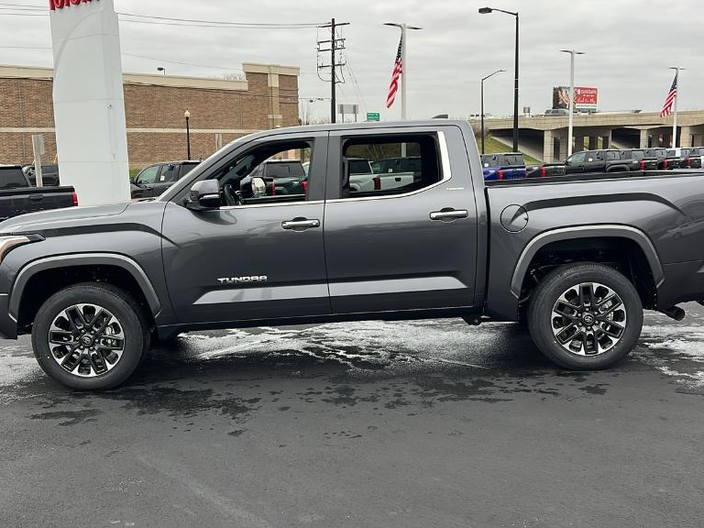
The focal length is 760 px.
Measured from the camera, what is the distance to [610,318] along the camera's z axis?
5998 mm

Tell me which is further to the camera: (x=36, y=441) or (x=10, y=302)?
(x=10, y=302)

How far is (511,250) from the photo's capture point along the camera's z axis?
5866 millimetres

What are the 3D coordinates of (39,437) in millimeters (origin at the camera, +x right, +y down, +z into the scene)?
(-2027, 1129, 4984)

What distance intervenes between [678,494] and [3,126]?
2126 inches

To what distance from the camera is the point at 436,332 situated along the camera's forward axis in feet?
25.2

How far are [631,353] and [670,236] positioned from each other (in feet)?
3.97

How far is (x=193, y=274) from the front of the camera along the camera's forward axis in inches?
228

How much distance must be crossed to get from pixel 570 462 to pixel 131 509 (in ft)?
7.91

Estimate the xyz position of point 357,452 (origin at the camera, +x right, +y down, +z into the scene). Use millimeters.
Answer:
(36, 1132, 4571)

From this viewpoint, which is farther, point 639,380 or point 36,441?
point 639,380

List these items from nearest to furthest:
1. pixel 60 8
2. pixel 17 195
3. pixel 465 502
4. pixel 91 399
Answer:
pixel 465 502 < pixel 91 399 < pixel 17 195 < pixel 60 8

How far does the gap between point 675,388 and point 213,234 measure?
12.0 ft

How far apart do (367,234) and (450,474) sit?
7.08 ft

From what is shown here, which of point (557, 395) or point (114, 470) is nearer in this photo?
point (114, 470)

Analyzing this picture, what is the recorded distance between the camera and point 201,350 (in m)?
7.18

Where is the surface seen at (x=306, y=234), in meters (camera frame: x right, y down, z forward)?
(-0.34, -0.23, 5.80)

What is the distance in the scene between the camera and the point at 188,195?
5859 millimetres

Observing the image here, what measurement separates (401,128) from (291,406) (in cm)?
236

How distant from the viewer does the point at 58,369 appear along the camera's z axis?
5868 millimetres

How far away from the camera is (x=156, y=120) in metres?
58.0

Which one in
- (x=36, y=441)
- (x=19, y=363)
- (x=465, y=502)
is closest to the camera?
(x=465, y=502)

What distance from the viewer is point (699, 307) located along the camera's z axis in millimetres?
8507
